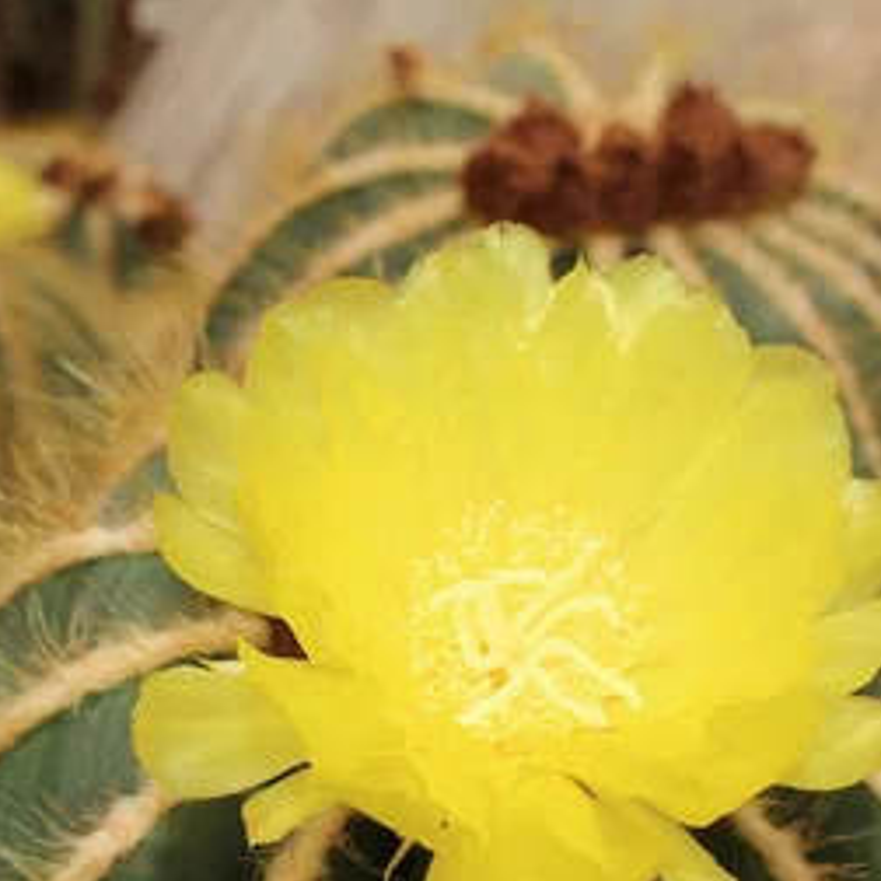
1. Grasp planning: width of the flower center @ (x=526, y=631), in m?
0.015
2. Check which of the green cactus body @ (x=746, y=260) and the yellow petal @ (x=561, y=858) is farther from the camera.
green cactus body
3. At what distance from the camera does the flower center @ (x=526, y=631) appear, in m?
0.225
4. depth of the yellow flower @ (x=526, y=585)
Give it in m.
0.228
